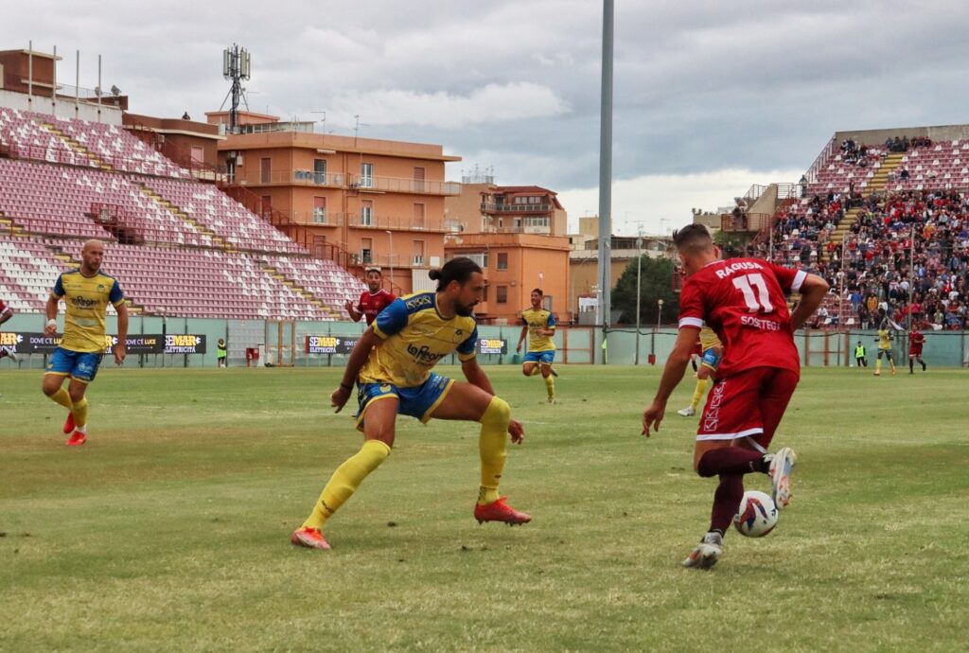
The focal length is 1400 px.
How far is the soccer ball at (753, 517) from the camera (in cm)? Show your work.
Edges: (755, 490), (755, 538)
Physical span ≈ 26.2 cm
Apparent span = 538 − 490 = 48 px
Depth = focal length × physical span / apparent span = 1400 × 26.2 / 48 = 764.2 cm
